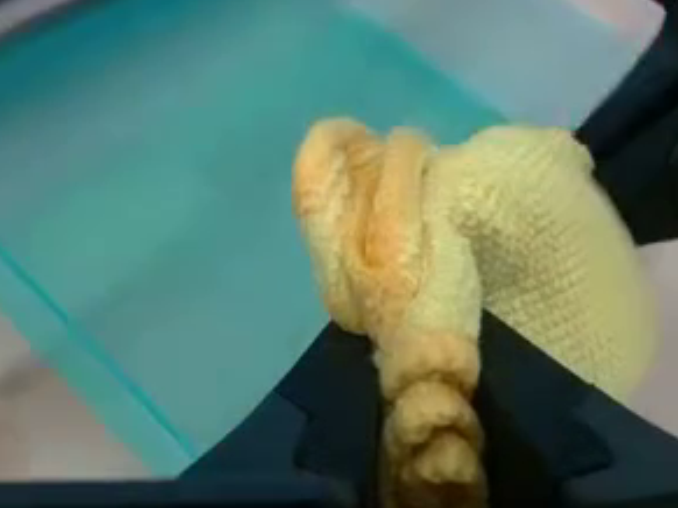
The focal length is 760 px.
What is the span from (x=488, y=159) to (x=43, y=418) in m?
0.183

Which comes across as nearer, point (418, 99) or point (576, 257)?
point (576, 257)

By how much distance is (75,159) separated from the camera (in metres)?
0.296

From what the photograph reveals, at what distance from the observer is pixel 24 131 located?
0.967 feet

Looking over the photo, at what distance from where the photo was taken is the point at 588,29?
433 millimetres

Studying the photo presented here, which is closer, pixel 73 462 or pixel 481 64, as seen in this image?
pixel 73 462

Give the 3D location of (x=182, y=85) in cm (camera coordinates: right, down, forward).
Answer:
(-7.0, -7.6, 33.2)

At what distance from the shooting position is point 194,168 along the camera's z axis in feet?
1.016

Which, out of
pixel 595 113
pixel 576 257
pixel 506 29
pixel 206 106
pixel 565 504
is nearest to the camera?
pixel 565 504

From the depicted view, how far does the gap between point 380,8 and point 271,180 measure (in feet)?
0.453

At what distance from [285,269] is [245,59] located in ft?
0.377

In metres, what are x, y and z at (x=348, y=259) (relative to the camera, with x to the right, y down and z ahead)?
(0.001, 0.001, 0.102)

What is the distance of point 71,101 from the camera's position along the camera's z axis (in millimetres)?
310

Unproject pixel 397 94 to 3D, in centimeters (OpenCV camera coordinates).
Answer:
(2.8, -7.8, 36.3)

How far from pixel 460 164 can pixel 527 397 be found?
0.052 meters

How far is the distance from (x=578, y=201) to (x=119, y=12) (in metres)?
0.263

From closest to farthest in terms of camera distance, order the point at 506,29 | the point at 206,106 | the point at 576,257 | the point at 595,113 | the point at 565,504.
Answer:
1. the point at 565,504
2. the point at 576,257
3. the point at 595,113
4. the point at 206,106
5. the point at 506,29

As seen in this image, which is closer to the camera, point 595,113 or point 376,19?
point 595,113

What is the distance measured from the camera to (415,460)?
7.9cm

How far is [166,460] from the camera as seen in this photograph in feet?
0.804

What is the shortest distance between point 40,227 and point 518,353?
232mm

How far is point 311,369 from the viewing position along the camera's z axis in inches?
3.19

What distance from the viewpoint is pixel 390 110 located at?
356 mm
